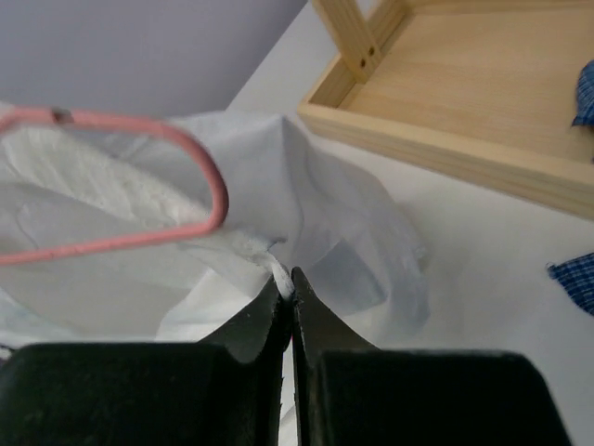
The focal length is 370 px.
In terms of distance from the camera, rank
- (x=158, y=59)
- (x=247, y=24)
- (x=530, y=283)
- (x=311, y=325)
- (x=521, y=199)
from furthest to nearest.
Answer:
1. (x=247, y=24)
2. (x=158, y=59)
3. (x=521, y=199)
4. (x=530, y=283)
5. (x=311, y=325)

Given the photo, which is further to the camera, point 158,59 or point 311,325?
point 158,59

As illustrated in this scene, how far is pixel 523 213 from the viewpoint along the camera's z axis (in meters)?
0.310

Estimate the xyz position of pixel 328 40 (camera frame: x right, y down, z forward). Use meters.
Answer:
(0.054, -0.319, 0.622)

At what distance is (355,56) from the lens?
0.476 meters

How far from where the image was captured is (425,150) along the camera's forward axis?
1.151 feet

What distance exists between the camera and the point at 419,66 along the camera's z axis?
46.0cm

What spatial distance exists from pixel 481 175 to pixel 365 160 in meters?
0.147

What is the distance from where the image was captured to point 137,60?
0.649 meters

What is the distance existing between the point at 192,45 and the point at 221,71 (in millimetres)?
75

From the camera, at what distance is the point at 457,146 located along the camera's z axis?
1.043 ft

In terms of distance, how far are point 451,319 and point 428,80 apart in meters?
0.293

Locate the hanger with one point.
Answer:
(220, 193)

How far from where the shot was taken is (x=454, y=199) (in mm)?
352

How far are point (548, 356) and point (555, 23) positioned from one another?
1.118 feet

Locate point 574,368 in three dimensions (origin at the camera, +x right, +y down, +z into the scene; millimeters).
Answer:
(188, 96, 243)

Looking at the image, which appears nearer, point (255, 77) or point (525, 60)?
point (525, 60)

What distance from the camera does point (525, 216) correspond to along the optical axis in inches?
12.12
